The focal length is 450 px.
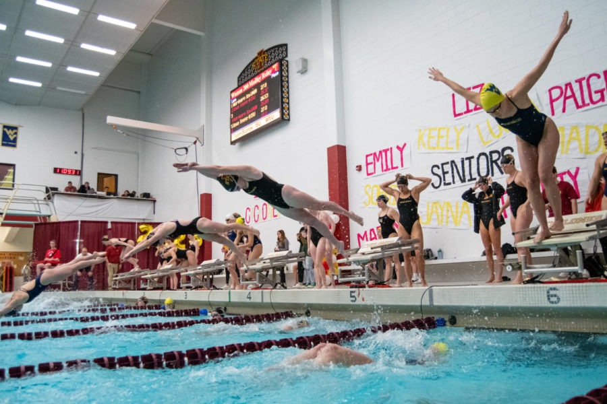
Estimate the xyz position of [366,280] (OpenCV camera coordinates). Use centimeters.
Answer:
(80, 100, 575)

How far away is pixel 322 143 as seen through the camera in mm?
10250

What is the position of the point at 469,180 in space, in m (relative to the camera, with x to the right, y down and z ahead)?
(2.67, -0.35, 7.26)

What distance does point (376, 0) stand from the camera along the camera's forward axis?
364 inches

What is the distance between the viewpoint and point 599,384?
95.3 inches

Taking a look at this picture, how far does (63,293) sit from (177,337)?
9.60 meters

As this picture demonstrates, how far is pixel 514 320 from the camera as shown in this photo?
157 inches

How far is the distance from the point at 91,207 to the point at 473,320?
15.2 m

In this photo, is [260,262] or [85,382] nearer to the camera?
[85,382]

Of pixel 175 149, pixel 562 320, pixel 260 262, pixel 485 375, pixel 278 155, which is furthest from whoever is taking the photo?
pixel 175 149

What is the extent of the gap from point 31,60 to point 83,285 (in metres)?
7.42

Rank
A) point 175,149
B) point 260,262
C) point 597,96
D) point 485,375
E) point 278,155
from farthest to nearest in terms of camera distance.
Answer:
point 175,149 → point 278,155 → point 260,262 → point 597,96 → point 485,375

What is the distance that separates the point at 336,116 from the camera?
9.72 metres

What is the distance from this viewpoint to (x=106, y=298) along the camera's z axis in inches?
470

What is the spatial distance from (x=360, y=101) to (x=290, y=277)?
460 cm

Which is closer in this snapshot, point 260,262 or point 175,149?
point 260,262

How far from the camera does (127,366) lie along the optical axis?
3402 millimetres

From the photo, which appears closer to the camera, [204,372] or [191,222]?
[204,372]

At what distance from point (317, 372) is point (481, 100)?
2.40 m

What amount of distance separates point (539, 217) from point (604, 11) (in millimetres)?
3844

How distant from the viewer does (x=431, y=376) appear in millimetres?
2867

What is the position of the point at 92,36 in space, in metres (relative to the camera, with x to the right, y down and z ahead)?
(-6.13, -4.83, 13.13)

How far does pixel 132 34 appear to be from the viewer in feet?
43.7
